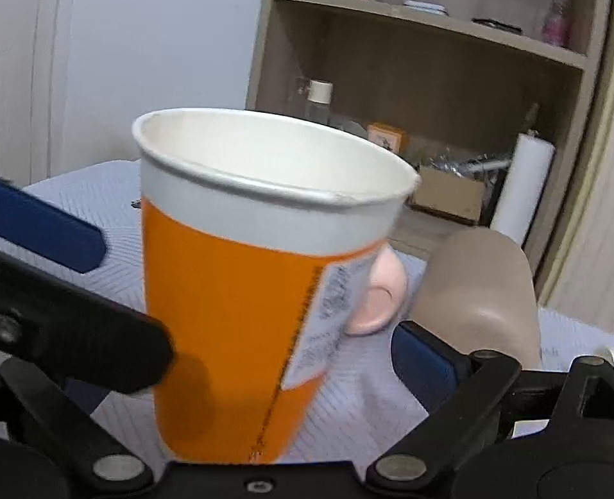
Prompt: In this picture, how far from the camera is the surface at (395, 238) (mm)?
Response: Roughly 663 millimeters.

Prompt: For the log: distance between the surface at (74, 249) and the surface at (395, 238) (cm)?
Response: Roughly 55.1 centimeters.

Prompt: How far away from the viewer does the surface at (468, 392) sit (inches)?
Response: Roughly 3.2 inches.

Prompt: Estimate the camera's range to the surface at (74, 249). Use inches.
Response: Roughly 6.0 inches.

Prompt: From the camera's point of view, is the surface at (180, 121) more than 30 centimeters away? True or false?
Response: False.

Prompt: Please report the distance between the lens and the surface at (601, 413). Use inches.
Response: Roughly 3.1 inches.

